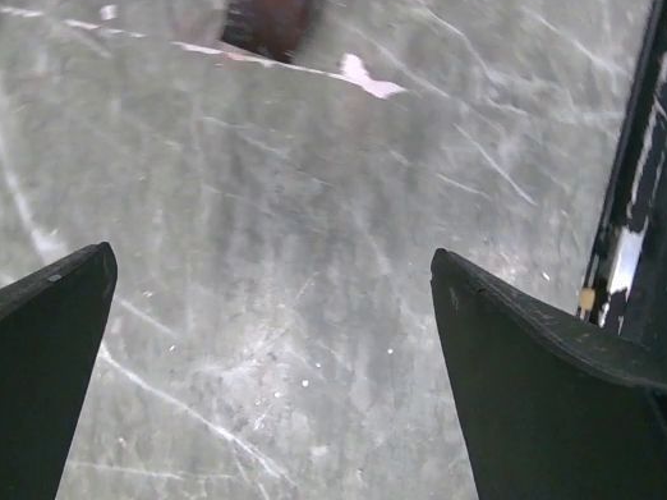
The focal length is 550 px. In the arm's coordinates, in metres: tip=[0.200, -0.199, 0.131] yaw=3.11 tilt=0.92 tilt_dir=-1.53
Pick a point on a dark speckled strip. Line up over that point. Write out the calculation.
Dark speckled strip: at (270, 7)
Spot straight below the gripper: (307, 239)
Gap right in the image ≈ -0.013 m
Gap up in the image ≈ 0.101 m
Image right, in the arm's axes = (cos(yaw), sin(yaw)) = (cos(3.11), sin(3.11)) = (-1.000, 0.032)
Image up, in the arm's axes = (-sin(yaw), cos(yaw)) = (-0.032, -1.000)
Move = gap right × image right + gap up × image up = -0.013 × (-1.000, 0.032) + 0.101 × (-0.032, -1.000) = (0.010, -0.101) m
New position = tip + move = (0.200, -0.199) + (0.010, -0.101) = (0.210, -0.300) m
Distance to move = √(0.010² + (-0.101)²) = 0.101 m
Already lined up (within 0.02 m)? 0.101 ≥ 0.02, so no
